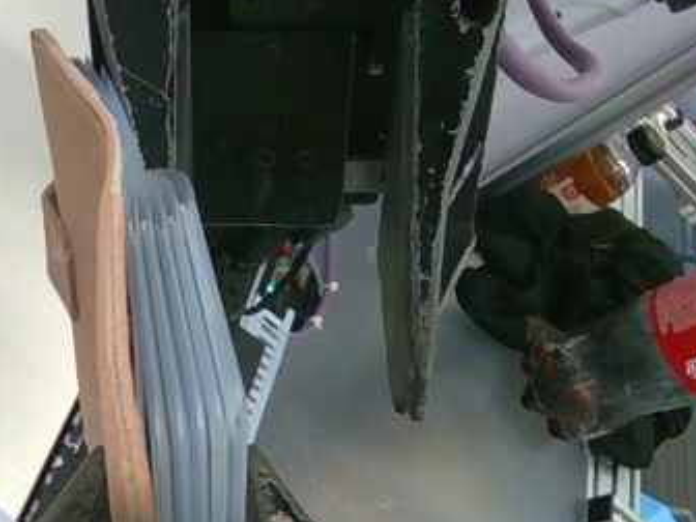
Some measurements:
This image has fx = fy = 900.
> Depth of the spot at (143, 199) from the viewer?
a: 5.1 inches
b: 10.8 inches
a: 5.1 inches
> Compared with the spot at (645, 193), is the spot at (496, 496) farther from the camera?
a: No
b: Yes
a: No
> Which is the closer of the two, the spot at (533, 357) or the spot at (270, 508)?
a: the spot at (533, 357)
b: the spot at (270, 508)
b: the spot at (270, 508)
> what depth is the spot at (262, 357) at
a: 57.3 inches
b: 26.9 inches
b: 26.9 inches
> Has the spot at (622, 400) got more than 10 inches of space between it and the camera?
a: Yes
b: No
a: Yes
